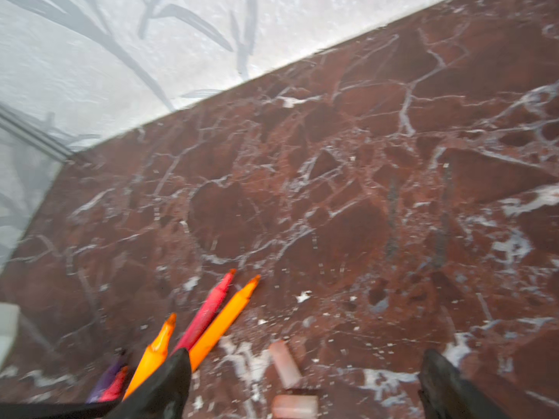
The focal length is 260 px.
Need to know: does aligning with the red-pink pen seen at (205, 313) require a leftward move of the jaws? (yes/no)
yes
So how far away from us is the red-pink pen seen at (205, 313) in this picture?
290 mm
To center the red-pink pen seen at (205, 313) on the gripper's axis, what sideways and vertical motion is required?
105 mm to the left and 137 mm down
